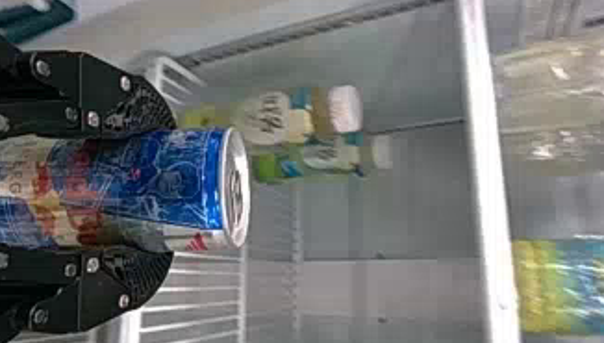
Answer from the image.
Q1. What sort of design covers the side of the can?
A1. It has a busy printed design with pale line drawings over a blue background.

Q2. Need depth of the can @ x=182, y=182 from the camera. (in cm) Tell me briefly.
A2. From the lens, the can @ x=182, y=182 is about 15.3 centimeters away.

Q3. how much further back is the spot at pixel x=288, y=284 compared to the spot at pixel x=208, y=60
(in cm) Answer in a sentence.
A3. The spot at pixel x=288, y=284 is more remote from the camera than the spot at pixel x=208, y=60 by 19.6 centimeters.

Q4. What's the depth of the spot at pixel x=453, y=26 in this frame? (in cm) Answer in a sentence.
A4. The spot at pixel x=453, y=26 lies at roughly 36.0 centimeters from the camera.

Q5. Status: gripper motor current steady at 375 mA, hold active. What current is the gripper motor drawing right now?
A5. The gripper motor is drawing 375 mA.

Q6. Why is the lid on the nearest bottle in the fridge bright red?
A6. The lid on that bottle isn't red; it's white.

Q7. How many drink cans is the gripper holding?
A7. Just one.

